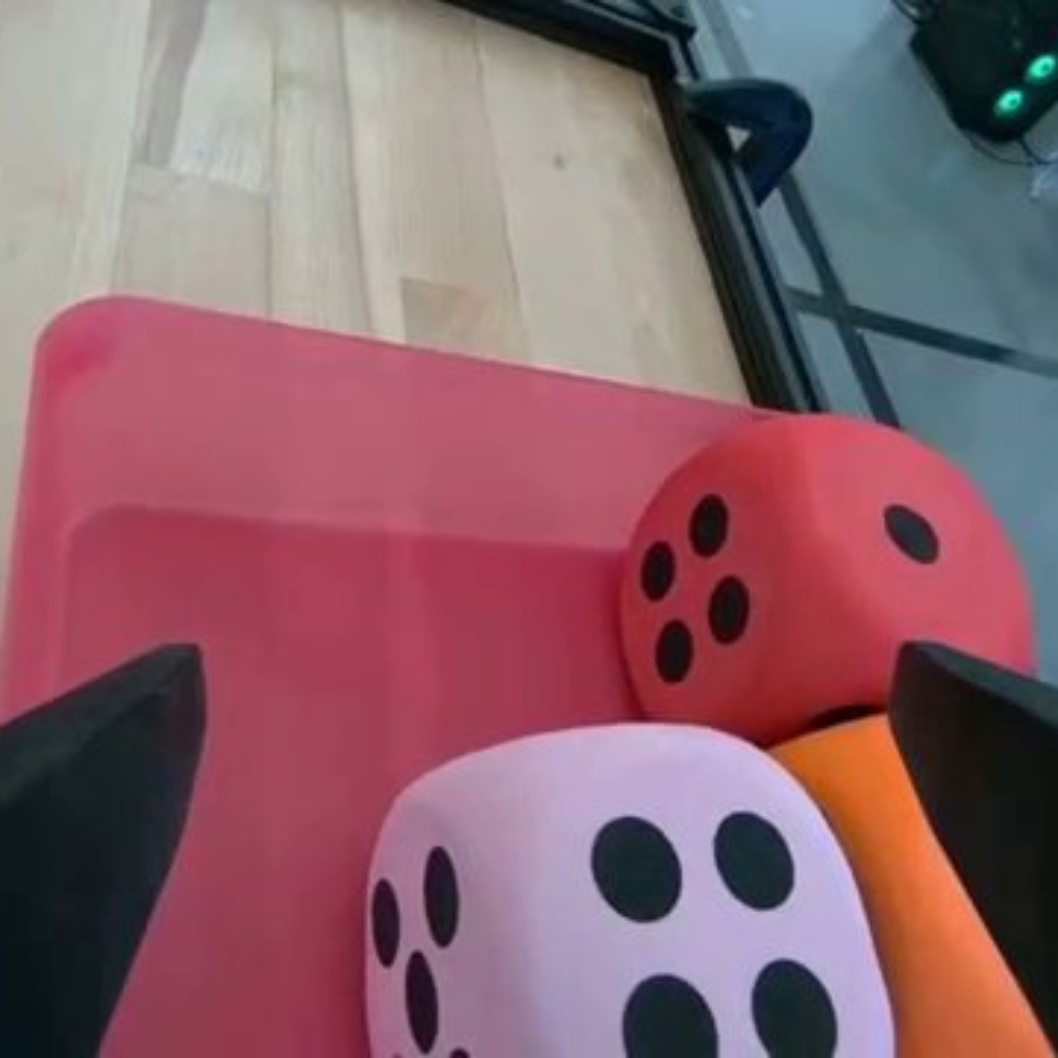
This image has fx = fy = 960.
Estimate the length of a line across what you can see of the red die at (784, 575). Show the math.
Physical span ≈ 10.4 cm
Edge pixels: (621, 623), (991, 515)
Span in pixels = √((991 - 621)² + (623 - 515)²) = 385 px
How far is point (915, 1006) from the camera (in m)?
0.189
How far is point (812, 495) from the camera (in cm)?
23.7
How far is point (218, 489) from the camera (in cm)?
26.6
